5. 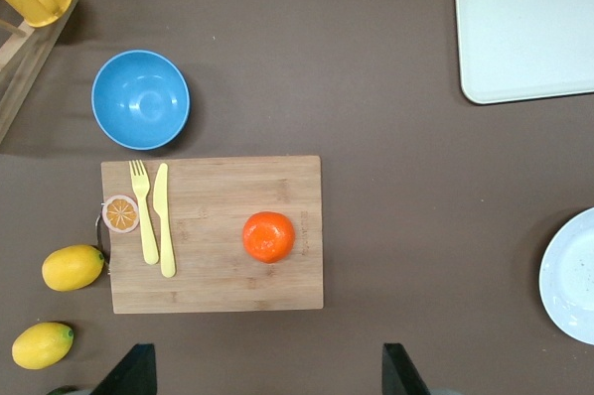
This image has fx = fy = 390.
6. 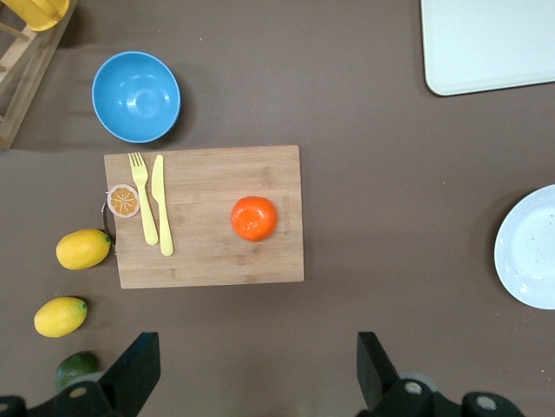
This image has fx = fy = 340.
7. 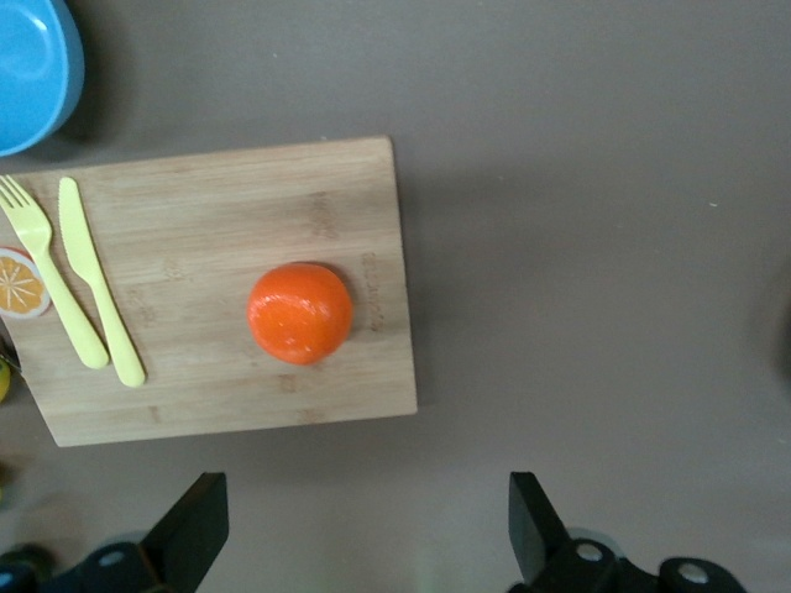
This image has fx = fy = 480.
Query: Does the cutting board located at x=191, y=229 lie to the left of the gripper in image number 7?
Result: yes
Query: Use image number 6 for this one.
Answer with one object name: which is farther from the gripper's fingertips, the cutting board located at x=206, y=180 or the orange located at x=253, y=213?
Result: the cutting board
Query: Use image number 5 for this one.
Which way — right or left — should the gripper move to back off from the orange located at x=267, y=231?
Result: right
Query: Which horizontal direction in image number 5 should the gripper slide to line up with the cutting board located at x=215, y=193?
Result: left
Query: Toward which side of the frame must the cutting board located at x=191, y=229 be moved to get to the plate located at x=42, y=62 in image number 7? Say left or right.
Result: left
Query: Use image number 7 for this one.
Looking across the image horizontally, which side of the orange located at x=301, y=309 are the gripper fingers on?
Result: right
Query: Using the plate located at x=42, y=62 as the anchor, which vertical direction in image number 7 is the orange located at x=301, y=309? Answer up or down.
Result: down
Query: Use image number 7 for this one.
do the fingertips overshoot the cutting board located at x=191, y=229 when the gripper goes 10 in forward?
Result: yes
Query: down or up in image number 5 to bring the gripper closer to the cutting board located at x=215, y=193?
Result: up
